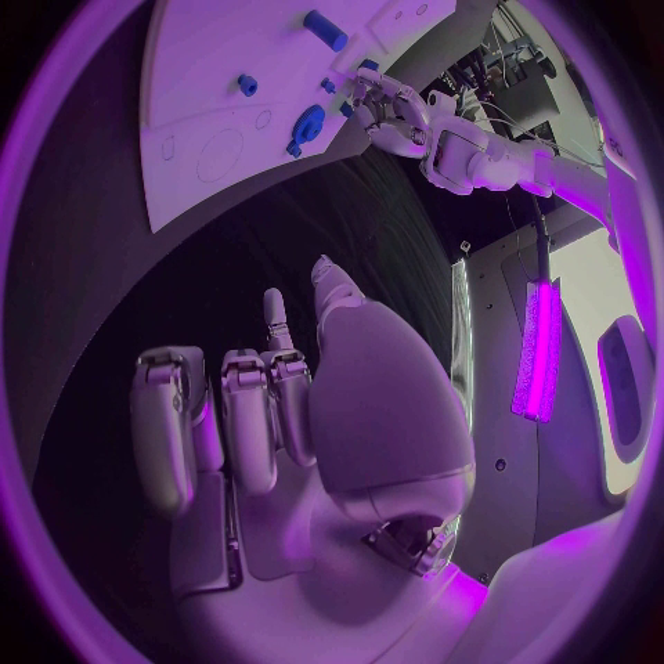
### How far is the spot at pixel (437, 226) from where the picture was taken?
Approximately 7.5 ft.

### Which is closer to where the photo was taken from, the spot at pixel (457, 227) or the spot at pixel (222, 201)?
The spot at pixel (222, 201).

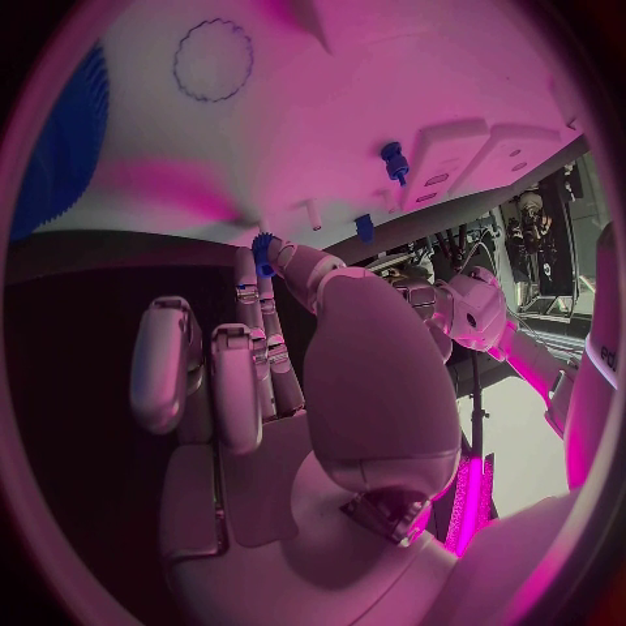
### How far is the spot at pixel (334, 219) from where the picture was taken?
Approximately 0.6 ft.

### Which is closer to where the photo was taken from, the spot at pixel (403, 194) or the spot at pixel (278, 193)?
The spot at pixel (278, 193).

